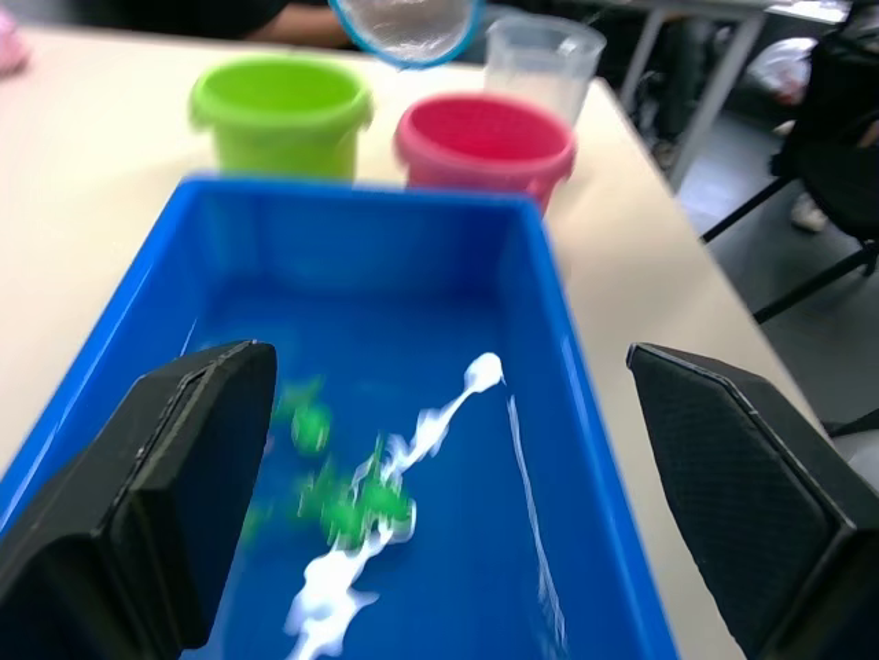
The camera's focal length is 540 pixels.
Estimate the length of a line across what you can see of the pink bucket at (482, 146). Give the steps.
Real size: about 10.3 cm
Edges: (397, 130), (573, 163)
Size in pixels = sqrt((573 - 397)^2 + (163 - 130)^2) = 179 px
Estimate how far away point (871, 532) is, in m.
0.05
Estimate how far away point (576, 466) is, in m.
0.18
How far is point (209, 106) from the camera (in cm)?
30.4
